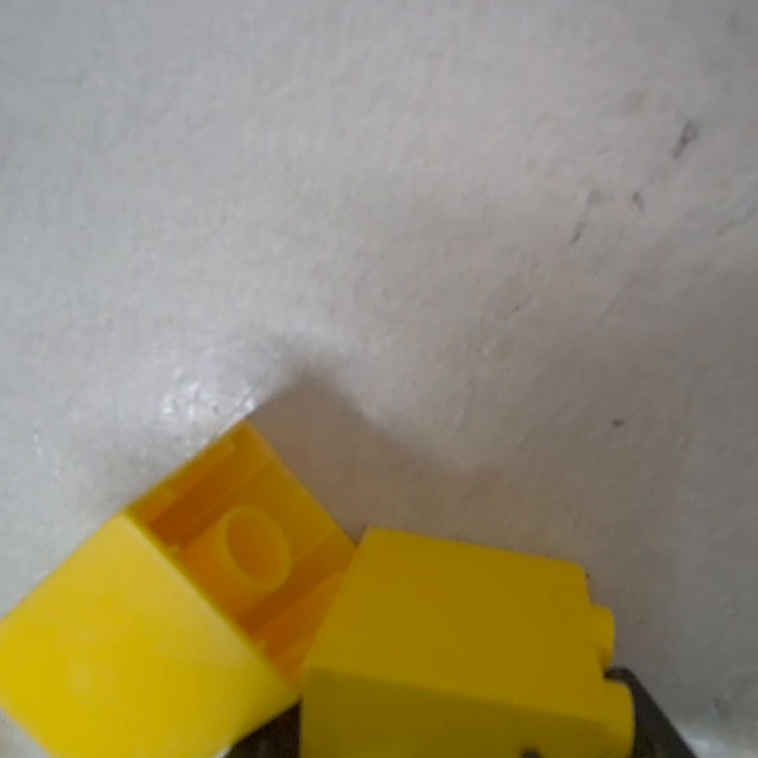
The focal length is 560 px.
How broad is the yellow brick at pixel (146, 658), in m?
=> I'd say 0.031 m.
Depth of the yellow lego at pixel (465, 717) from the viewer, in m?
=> The depth is 0.070 m.
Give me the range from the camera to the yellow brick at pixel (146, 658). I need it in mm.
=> The yellow brick at pixel (146, 658) sits about 73 mm away.
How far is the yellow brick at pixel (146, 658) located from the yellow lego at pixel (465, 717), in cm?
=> About 4.2 cm.
